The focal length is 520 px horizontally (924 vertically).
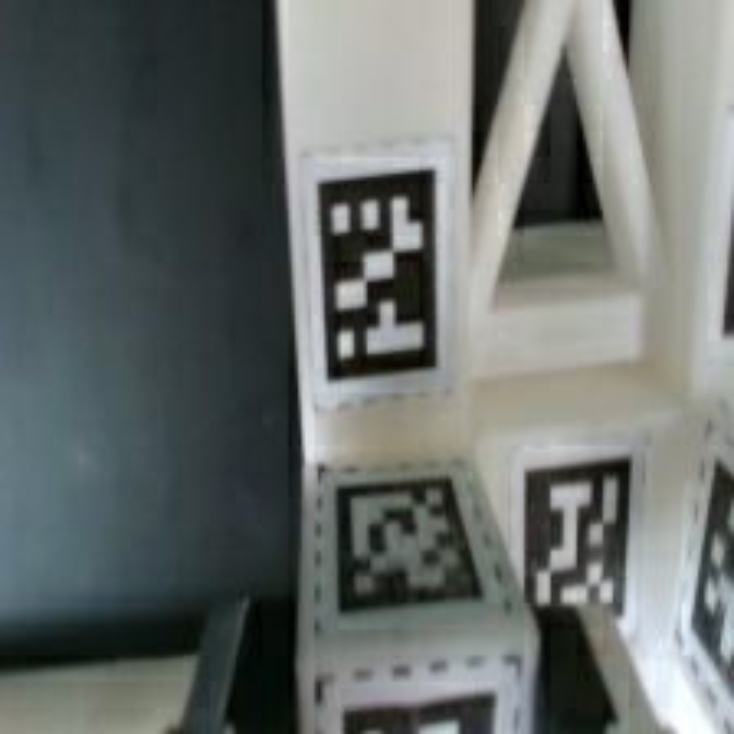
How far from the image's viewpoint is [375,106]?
85 millimetres

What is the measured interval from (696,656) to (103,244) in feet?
0.61

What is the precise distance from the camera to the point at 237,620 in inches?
2.79

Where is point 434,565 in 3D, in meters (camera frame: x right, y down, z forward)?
(0.008, 0.016, 0.070)

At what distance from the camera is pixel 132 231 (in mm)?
185

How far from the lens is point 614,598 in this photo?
0.10 metres

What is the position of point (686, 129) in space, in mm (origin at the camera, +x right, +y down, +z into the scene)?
(58, -24, 95)

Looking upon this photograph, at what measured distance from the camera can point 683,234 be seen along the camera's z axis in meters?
0.10

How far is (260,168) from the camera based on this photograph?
0.18 meters

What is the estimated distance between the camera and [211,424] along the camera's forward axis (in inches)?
7.82

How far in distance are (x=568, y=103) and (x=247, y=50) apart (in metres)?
0.11

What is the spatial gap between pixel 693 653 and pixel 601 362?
34 millimetres

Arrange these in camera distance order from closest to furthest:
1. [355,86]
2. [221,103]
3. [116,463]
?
[355,86], [221,103], [116,463]

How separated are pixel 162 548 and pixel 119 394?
39mm

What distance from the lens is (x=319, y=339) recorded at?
92mm

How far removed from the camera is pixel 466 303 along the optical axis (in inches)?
3.63

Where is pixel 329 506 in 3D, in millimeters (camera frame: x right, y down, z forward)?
(-7, 13, 79)

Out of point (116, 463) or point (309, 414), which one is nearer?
point (309, 414)

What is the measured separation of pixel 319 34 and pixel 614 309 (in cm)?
6.3

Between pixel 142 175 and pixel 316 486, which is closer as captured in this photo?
pixel 316 486

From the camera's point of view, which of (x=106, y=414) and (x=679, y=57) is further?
(x=106, y=414)

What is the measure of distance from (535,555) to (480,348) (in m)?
0.03

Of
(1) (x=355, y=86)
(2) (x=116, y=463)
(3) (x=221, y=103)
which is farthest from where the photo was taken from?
(2) (x=116, y=463)
